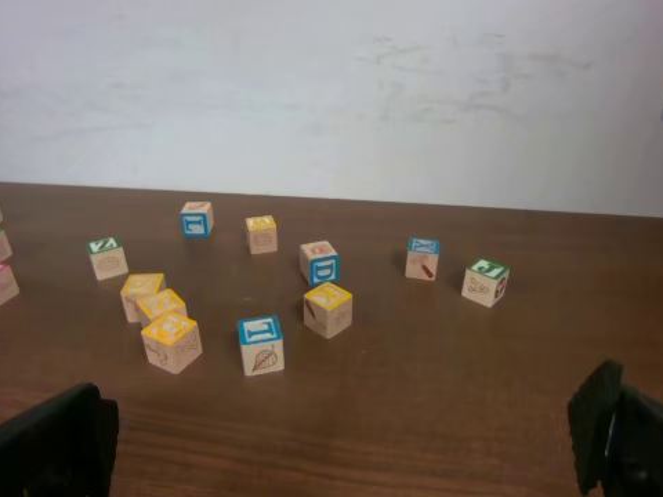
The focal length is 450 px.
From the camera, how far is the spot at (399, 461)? 274 millimetres.
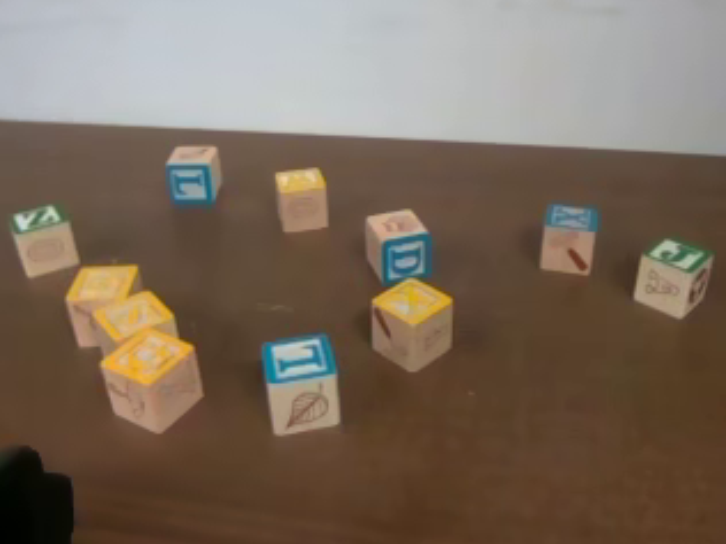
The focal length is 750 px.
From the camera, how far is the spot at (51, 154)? 616 millimetres.
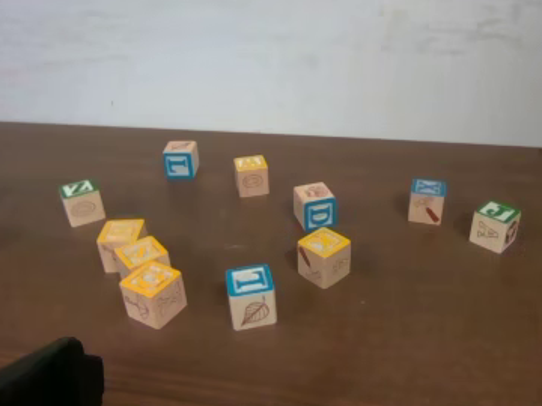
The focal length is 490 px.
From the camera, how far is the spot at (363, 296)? 360 millimetres.
